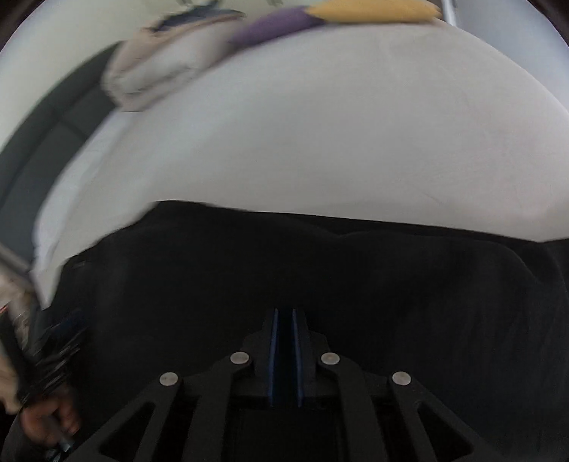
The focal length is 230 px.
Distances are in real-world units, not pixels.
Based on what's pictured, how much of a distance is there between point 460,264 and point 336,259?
0.259 feet

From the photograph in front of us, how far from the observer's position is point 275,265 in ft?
0.505

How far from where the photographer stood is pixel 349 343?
0.368ft

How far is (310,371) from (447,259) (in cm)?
10.4

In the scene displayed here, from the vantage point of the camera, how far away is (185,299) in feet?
0.530

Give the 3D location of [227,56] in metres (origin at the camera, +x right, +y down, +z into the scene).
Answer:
(-0.280, -0.871, 0.915)

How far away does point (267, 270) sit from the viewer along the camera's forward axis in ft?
0.506

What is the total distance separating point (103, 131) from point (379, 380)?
70.33 inches

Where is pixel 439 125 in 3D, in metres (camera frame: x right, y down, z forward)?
(0.158, -0.114, 0.190)

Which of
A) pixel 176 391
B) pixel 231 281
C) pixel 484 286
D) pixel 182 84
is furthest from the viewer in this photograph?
pixel 182 84

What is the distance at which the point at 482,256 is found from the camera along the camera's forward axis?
0.110 meters

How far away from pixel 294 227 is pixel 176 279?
10.2 cm

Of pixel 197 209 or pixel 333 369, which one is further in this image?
pixel 197 209

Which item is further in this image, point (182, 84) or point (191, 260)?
point (182, 84)

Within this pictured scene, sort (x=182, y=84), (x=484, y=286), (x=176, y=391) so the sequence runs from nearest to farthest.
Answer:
1. (x=176, y=391)
2. (x=484, y=286)
3. (x=182, y=84)

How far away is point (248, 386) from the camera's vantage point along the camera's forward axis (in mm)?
68

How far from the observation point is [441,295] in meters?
0.108

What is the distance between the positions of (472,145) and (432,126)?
47 millimetres

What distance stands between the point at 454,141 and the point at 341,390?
0.227 metres

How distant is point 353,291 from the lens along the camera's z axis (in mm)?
128

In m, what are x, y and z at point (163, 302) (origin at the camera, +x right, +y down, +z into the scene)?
(-0.097, 0.055, 0.165)

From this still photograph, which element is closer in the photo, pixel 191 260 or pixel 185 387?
pixel 185 387

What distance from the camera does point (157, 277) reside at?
181 mm
